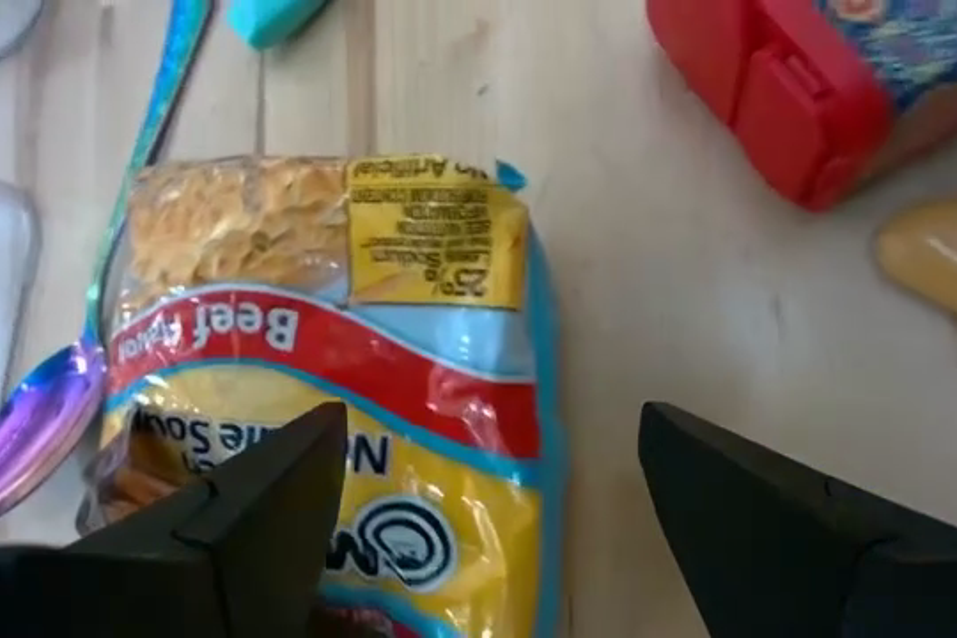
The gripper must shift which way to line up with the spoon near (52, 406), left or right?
Left.
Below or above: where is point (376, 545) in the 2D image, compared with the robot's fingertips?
Point (376, 545) appears below the robot's fingertips in the 2D image.
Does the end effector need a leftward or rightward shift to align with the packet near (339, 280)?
I'd say left.
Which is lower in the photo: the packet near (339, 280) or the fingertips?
The fingertips are lower in the photo.
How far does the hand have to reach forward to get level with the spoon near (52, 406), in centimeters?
Estimated 7.2 cm.
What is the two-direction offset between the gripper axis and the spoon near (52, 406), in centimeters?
The gripper should go 14.2 cm to the left and 3.6 cm down.
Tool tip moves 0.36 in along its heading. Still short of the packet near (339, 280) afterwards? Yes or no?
Yes
